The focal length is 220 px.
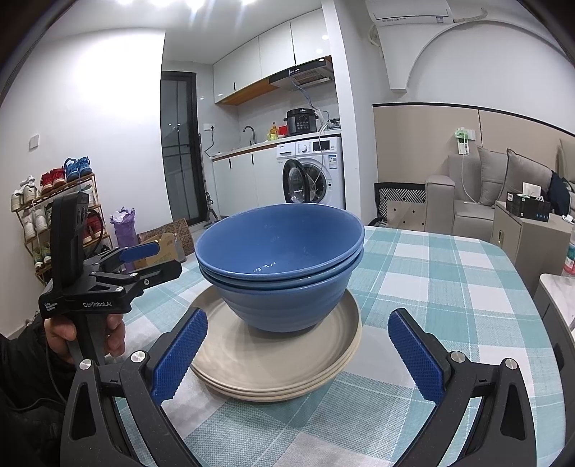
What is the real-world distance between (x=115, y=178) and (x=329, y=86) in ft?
7.275

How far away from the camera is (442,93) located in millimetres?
1274

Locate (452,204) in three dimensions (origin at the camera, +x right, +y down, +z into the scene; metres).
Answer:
(0.894, -0.255, 1.017)

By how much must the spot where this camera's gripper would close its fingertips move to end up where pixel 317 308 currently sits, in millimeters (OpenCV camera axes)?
(15, 14, 51)

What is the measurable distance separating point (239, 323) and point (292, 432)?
14.4 cm

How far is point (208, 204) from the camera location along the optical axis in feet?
8.670

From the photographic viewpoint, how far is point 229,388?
5.42 inches

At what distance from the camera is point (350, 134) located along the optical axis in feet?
4.784

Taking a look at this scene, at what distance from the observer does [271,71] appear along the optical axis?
5.751 ft

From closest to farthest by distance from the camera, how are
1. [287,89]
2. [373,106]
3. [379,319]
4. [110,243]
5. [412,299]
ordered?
[379,319] → [412,299] → [110,243] → [373,106] → [287,89]

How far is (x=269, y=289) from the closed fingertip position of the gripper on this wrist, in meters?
0.030

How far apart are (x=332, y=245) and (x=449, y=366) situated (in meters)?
0.200

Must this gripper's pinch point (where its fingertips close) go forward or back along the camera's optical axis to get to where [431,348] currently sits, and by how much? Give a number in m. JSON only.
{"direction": "back", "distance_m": 0.060}

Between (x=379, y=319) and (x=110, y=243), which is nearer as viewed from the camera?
(x=379, y=319)

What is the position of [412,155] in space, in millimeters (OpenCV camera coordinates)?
(1043, -843, 1675)

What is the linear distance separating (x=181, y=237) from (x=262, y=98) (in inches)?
80.46

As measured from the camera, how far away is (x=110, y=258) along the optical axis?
193 mm

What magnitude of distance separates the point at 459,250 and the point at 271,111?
2.701 meters

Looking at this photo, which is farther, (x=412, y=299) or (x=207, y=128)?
(x=207, y=128)

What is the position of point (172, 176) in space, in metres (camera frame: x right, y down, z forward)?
(-1.495, -0.862, 2.229)

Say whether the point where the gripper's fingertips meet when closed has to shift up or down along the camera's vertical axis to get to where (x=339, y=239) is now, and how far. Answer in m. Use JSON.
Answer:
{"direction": "up", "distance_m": 0.047}

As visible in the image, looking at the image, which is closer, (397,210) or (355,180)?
(355,180)

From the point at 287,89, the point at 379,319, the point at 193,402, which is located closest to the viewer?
the point at 193,402

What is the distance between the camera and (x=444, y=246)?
420mm

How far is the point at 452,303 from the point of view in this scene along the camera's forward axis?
24.8 centimetres

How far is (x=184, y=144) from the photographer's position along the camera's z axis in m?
2.241

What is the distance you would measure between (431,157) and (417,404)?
2.035m
